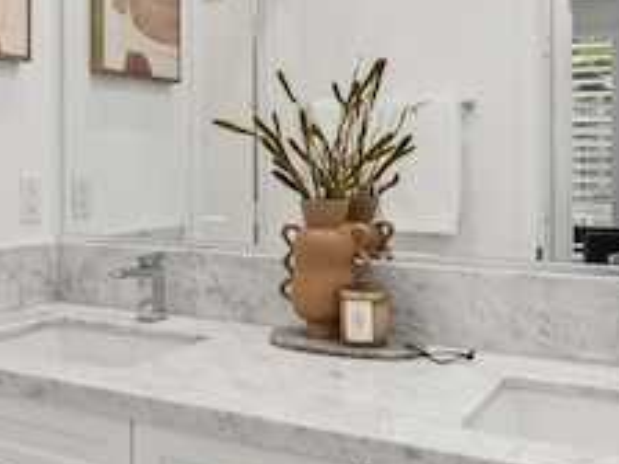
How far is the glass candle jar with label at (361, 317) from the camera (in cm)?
152.1
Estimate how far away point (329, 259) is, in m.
1.591
